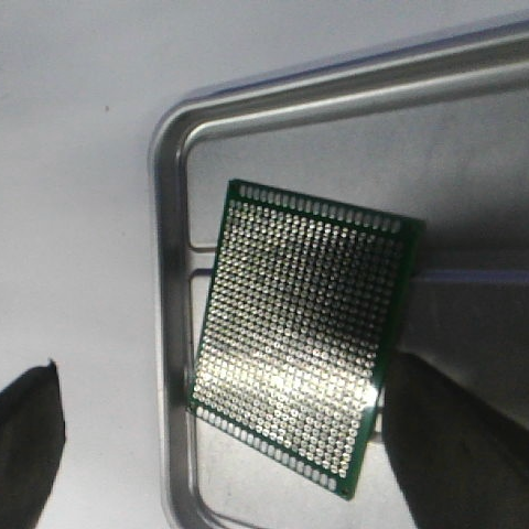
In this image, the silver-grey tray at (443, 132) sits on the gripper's right.
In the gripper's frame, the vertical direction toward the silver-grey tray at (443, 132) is up.
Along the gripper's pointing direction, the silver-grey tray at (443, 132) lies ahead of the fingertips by 3.8 cm.
